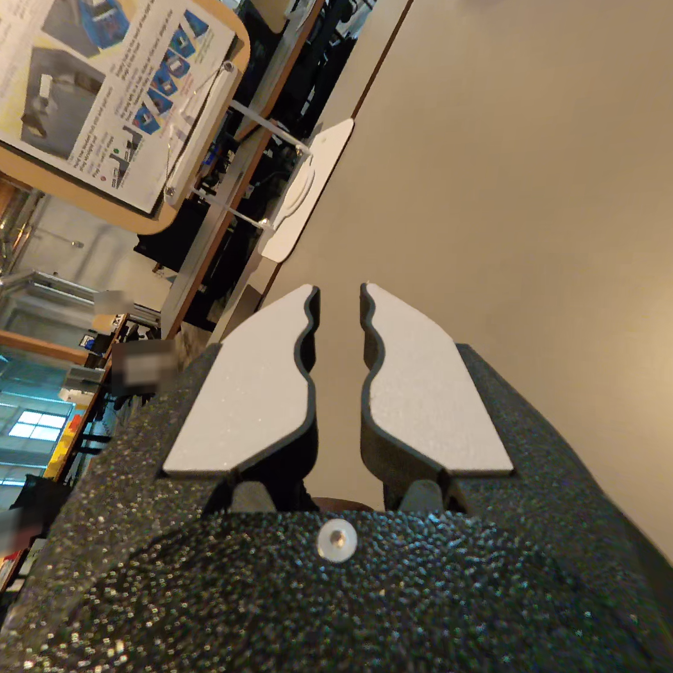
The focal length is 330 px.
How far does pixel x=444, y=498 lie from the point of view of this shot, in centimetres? It's about 6.5 cm away.
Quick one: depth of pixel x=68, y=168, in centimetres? About 43.0 cm from the camera.
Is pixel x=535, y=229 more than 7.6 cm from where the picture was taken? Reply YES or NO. YES
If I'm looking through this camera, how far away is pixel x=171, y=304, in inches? Approximately 76.8 in.
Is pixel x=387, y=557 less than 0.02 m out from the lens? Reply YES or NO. NO
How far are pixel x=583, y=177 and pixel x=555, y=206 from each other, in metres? 0.018 m
